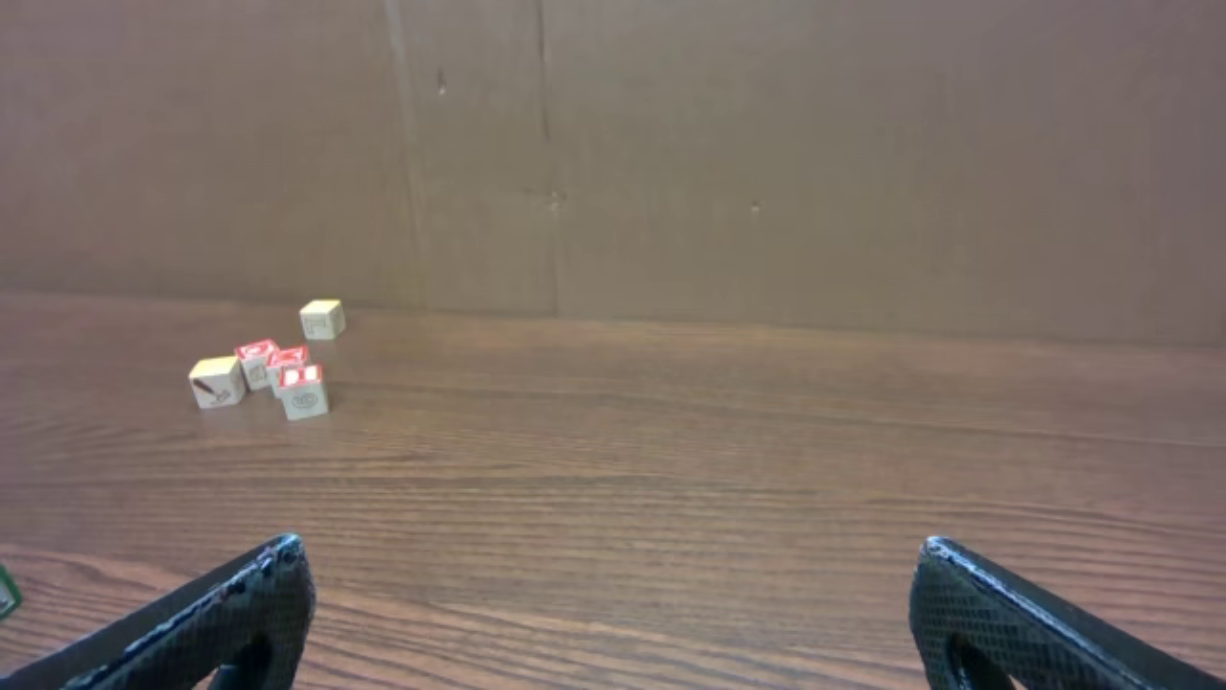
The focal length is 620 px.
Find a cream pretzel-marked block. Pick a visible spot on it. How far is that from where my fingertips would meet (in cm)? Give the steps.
Where the fingertips would meet: pixel (606, 570), depth ≈ 9.5 cm
Cream pretzel-marked block: pixel (303, 393), depth ≈ 47.9 cm
Ahead = object depth - fingertip depth = 47.9 - 9.5 = 38.4 cm
Right of the fingertips ≈ -23.5 cm
Down from the fingertips ≈ 0.5 cm
Distance = √(ahead² + right² + down²) = √(38.4² + (-23.5)² + 0.5²) = 45.0 cm
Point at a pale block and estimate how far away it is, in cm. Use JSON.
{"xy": [292, 357], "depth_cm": 51.3}
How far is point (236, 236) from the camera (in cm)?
69.4
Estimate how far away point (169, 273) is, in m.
0.737
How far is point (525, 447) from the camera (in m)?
0.444
